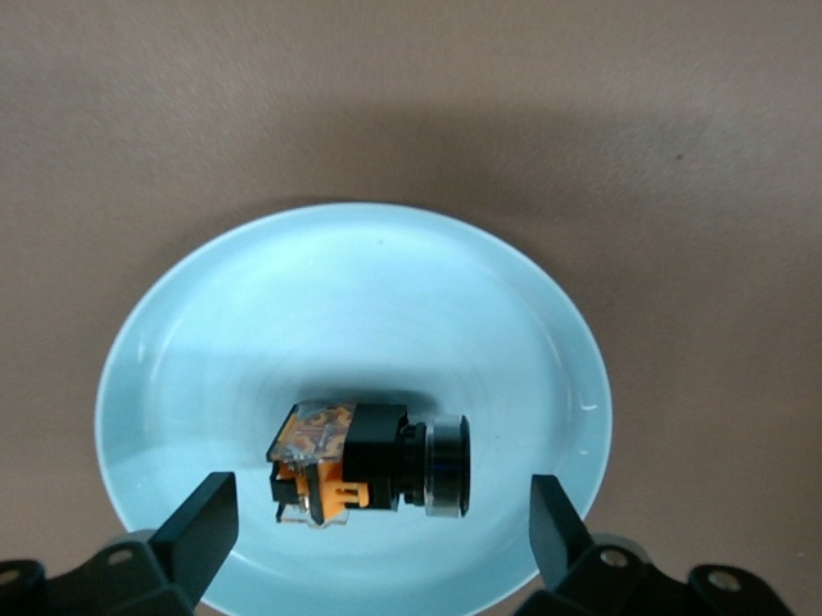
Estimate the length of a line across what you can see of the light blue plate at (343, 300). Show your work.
True size ≈ 18.0 cm
Edge pixels: (96, 410), (610, 410)
Size in the image = 610 - 96 = 514 px
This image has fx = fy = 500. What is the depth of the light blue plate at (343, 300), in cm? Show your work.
Depth = focal length · true size / size in the image = 500 · 18.0 / 514 = 17.5 cm
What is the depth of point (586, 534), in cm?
11.6
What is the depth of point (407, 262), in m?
0.171
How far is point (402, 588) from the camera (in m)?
0.221
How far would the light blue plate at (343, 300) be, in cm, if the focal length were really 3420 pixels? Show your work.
Depth = focal length · true size / size in the image = 3420 · 18.0 / 514 = 119.8 cm
